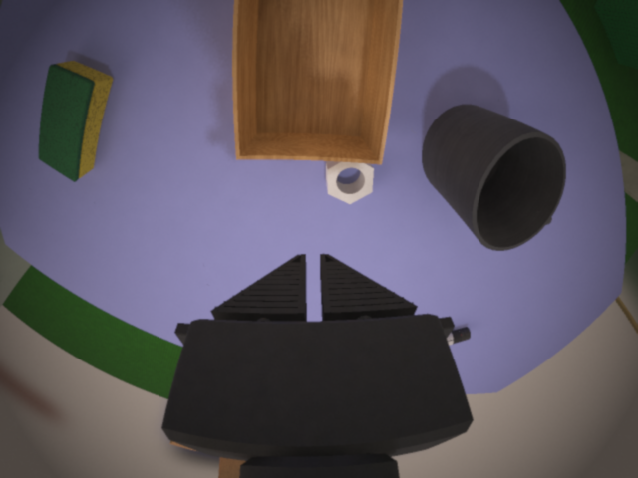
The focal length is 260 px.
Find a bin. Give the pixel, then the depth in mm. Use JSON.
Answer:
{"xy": [314, 79], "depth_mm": 145}

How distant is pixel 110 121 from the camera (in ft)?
0.479

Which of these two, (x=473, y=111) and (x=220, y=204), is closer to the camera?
(x=473, y=111)

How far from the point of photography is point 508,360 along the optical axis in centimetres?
49.4

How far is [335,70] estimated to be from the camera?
14.2 cm

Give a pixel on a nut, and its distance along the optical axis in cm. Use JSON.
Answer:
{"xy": [352, 188], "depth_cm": 18.9}

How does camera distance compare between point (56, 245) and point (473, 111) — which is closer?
point (473, 111)

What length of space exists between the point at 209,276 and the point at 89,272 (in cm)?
18.9

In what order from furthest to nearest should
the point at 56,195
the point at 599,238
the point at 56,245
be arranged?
the point at 599,238 > the point at 56,245 > the point at 56,195

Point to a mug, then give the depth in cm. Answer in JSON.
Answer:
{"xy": [509, 184], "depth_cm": 16.8}

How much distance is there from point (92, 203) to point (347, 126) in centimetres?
25.1

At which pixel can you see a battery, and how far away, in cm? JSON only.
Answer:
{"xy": [459, 336], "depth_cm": 32.7}

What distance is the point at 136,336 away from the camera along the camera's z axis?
6.103 ft

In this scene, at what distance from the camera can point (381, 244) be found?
0.234 metres

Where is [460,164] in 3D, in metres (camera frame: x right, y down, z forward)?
(0.082, -0.043, 0.131)

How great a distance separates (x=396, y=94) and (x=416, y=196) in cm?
8.7

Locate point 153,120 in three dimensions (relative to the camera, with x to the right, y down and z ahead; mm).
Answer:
(-125, -89, 153)

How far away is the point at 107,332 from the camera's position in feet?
6.110

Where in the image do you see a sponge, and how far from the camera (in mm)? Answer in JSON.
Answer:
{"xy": [72, 118], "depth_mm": 113}

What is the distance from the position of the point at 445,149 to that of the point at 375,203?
76mm

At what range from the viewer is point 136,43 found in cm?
11.4

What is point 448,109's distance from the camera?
0.159m
